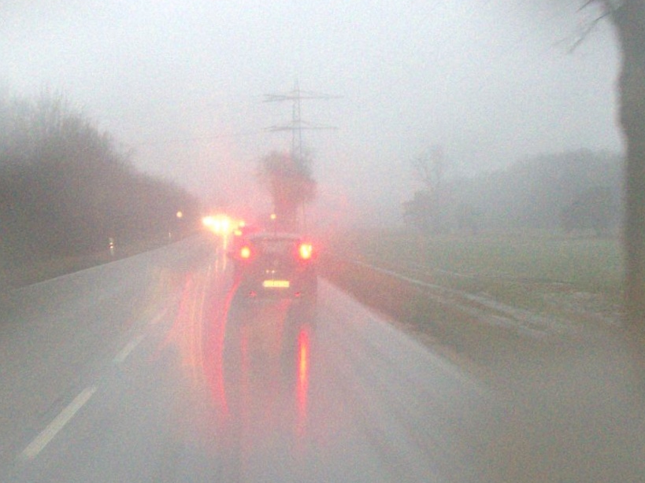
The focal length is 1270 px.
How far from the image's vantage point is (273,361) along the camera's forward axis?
23.6 metres

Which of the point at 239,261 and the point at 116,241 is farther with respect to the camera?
the point at 116,241

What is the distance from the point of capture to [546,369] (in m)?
14.2

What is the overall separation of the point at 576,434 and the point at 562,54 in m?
10.1

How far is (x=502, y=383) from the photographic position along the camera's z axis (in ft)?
44.4

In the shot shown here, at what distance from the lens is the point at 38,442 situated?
903 centimetres

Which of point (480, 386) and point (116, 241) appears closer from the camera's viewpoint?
point (480, 386)

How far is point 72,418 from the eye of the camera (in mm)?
10287

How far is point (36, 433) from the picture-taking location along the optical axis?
9221 mm

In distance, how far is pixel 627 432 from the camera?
988 cm

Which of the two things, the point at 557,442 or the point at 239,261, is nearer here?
the point at 557,442

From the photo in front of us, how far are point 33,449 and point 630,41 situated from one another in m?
11.2

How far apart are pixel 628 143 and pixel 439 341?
12.3 ft

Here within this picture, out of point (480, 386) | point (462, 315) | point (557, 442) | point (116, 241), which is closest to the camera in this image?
point (557, 442)

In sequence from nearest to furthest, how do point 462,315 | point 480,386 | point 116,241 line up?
point 480,386
point 462,315
point 116,241

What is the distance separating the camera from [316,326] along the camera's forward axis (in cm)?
2362

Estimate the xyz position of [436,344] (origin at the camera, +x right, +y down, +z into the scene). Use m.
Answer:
(1.61, 1.40, 18.03)

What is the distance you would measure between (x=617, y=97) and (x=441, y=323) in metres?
5.10

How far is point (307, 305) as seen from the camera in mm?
23740

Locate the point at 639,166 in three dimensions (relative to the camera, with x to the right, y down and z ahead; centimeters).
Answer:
(428, -97, 1740)

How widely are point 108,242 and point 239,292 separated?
37091 millimetres

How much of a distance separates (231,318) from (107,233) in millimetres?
36752

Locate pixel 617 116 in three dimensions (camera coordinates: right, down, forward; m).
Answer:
(4.02, -1.64, 17.53)
